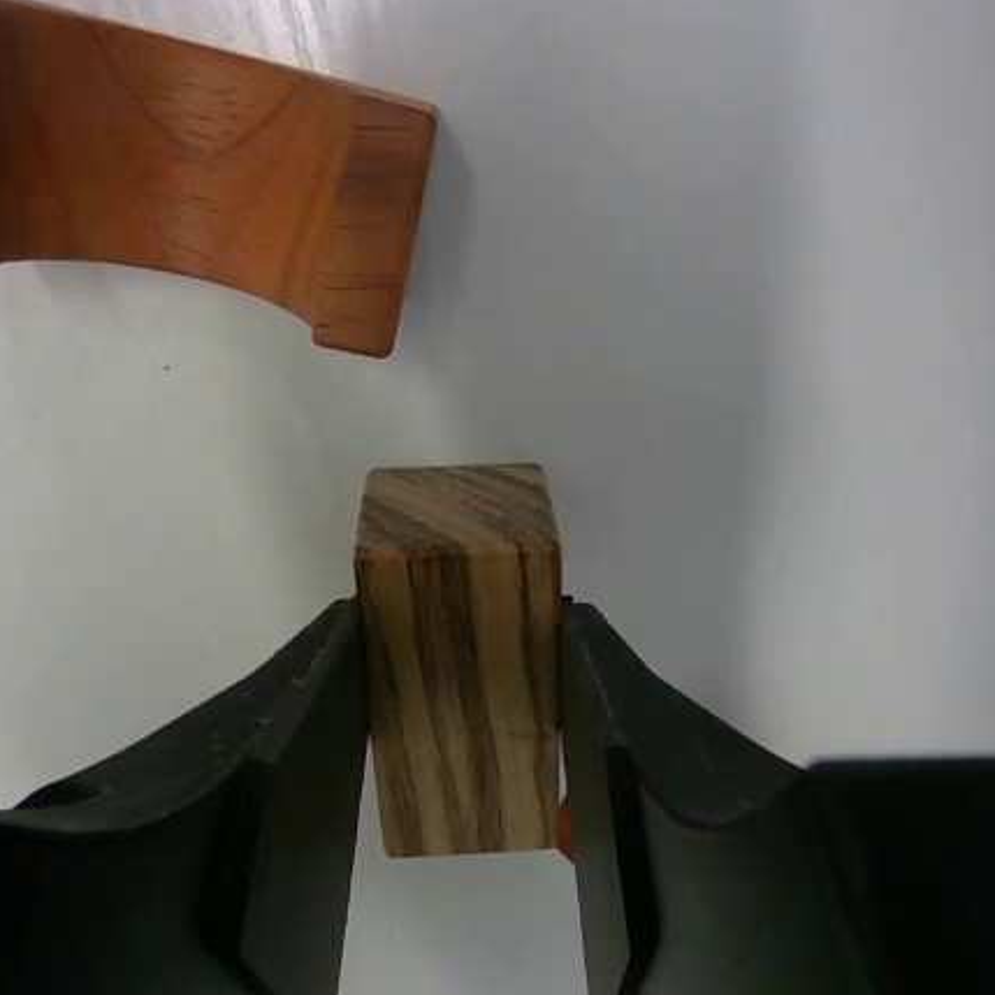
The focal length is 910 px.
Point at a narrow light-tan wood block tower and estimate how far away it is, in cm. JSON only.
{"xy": [458, 541], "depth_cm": 12.9}
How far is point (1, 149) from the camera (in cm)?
10.8
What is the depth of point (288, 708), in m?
0.098
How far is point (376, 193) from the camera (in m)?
0.106
